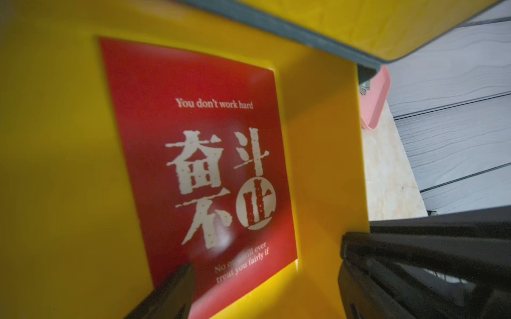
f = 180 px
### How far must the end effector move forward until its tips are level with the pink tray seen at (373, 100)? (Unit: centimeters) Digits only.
36.0

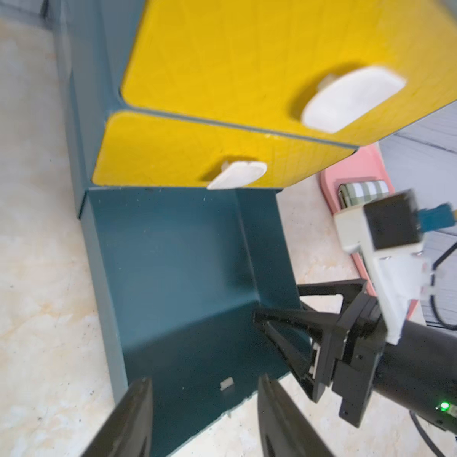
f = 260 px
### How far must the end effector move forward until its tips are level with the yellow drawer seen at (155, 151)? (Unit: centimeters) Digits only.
7.5

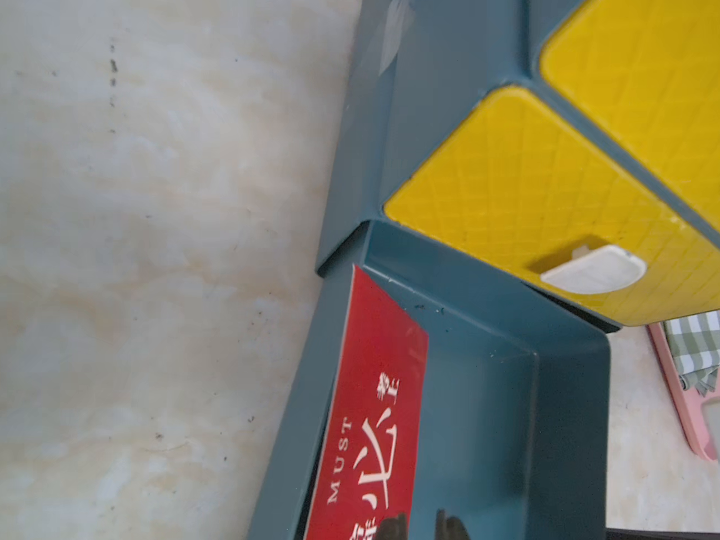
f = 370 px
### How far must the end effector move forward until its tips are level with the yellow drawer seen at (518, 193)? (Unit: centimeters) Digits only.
6.6

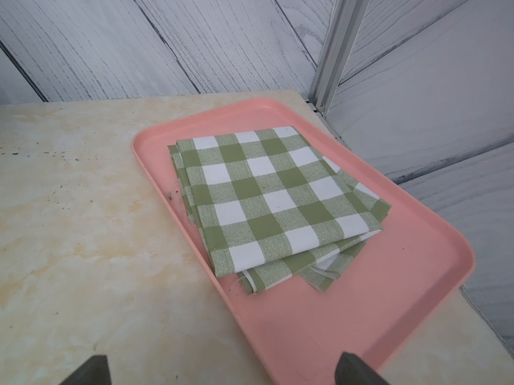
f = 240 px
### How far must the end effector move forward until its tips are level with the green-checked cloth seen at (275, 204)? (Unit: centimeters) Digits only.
13.7

